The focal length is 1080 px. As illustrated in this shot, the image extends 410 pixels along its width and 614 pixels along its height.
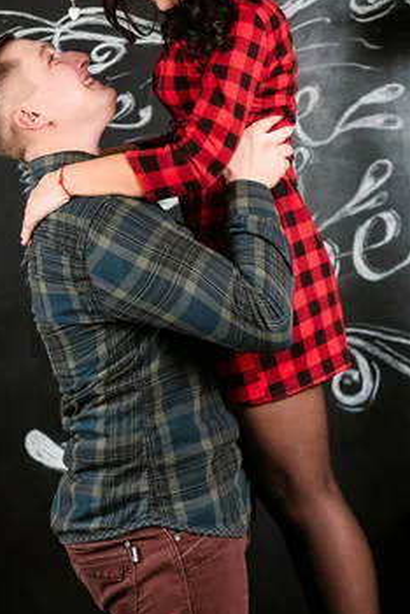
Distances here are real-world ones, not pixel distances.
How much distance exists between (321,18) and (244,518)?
4.95ft

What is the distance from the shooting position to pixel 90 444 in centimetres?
184

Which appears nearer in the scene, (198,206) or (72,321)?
(72,321)

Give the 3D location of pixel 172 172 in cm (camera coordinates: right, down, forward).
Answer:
(-6, -23, 185)

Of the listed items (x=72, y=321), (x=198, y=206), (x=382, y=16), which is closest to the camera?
(x=72, y=321)

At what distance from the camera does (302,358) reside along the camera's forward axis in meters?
2.05

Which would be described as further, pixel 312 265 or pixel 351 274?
pixel 351 274

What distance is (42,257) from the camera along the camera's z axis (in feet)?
5.97

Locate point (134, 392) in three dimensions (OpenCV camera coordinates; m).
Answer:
(-0.12, 0.14, 1.83)

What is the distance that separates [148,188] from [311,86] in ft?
3.83

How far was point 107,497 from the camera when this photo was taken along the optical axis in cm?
181

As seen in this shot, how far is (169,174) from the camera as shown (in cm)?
185

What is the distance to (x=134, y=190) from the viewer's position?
1.85m

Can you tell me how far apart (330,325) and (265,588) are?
47.2 inches

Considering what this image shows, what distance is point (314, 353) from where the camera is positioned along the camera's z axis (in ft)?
6.76

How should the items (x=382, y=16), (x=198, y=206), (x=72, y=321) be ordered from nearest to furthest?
(x=72, y=321) → (x=198, y=206) → (x=382, y=16)

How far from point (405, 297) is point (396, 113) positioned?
49 centimetres

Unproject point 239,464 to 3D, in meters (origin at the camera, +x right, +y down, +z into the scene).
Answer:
(0.06, 0.28, 1.94)

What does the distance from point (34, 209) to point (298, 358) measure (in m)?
0.58

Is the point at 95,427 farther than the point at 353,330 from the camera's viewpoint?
No

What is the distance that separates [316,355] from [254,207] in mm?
379

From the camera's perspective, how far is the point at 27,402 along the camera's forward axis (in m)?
3.14

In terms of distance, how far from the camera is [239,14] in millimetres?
1919
